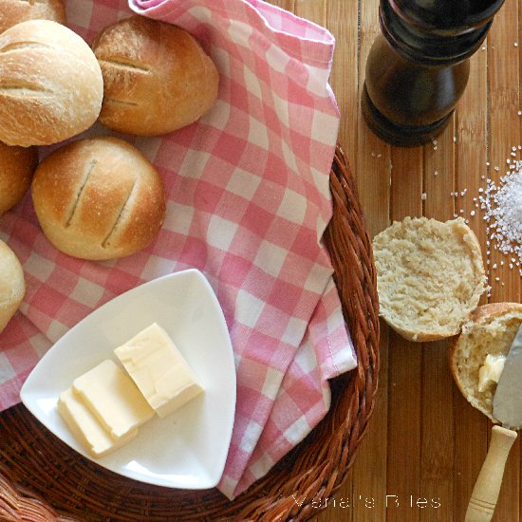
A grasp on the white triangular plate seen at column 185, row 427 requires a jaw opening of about 118mm.
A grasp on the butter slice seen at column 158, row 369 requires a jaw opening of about 30mm.
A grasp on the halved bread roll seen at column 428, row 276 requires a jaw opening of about 70mm.
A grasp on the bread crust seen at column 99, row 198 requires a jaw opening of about 73mm.
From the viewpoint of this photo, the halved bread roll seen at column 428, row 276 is 615mm away.
